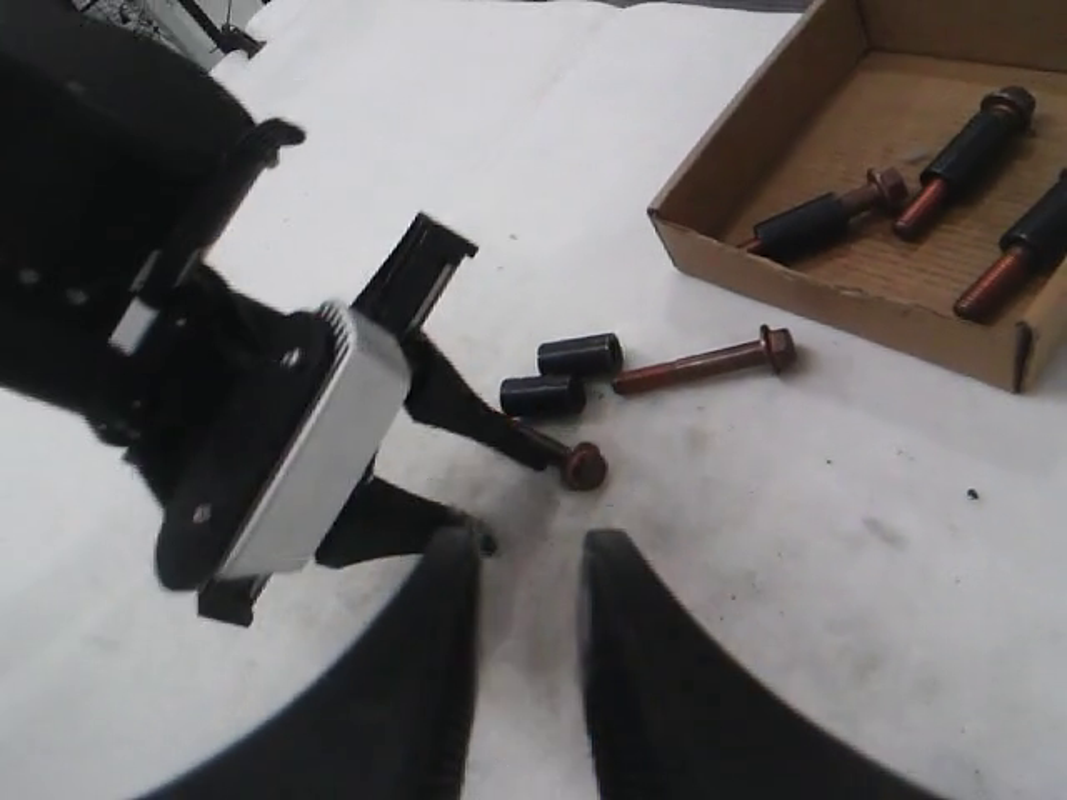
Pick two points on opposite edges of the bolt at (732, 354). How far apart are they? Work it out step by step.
Physical size ≈ 6.8 cm
Opposite edges: (628, 370), (795, 345)
Size in the image = √((795 - 628)² + (370 - 345)²) = 169 px
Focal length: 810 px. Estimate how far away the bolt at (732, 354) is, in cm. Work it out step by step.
Distance from the camera = focal length · physical size / size in the image = 810 · 6.8 / 169 = 32.6 cm
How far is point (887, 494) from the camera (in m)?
0.279
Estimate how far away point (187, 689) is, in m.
0.360
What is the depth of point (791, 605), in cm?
27.2
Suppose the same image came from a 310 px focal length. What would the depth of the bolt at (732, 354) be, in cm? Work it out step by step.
Distance from the camera = focal length · physical size / size in the image = 310 · 6.8 / 169 = 12.5 cm
